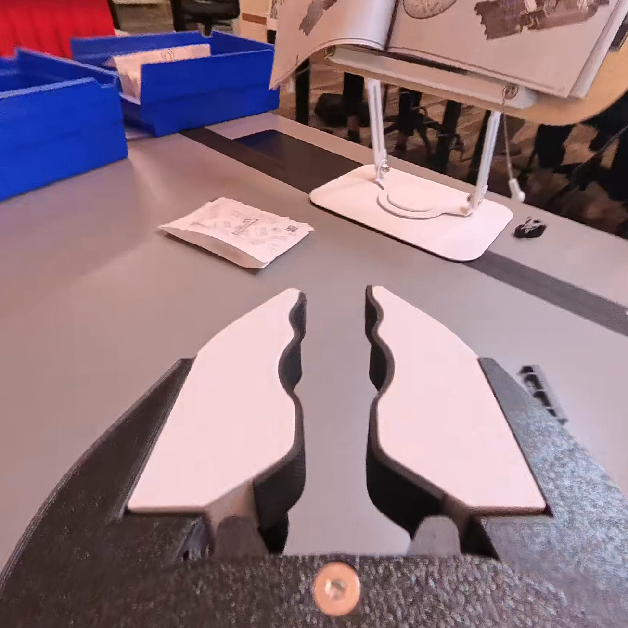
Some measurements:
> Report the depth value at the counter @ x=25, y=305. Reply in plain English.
I'd estimate 33.8 centimetres.
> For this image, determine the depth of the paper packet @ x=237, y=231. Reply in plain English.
That's 42.4 centimetres.
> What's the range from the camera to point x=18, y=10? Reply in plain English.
Maybe 65.8 centimetres.
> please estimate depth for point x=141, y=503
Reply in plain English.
I'd estimate 6.5 centimetres.
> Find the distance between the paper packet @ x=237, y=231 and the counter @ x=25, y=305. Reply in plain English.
Best guess: 19.7 centimetres.
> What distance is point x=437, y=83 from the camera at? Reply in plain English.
Around 34.2 centimetres.
